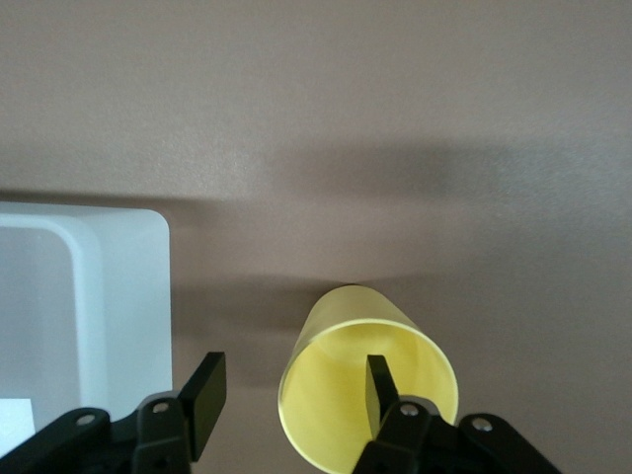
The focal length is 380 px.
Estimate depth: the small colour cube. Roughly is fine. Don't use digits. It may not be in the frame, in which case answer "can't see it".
can't see it
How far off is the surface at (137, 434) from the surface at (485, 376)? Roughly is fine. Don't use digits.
twenty-two centimetres
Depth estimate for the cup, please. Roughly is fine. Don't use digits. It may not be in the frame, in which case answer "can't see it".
twenty-four centimetres
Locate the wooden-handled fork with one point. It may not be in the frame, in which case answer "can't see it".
can't see it
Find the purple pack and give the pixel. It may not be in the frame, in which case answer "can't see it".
can't see it
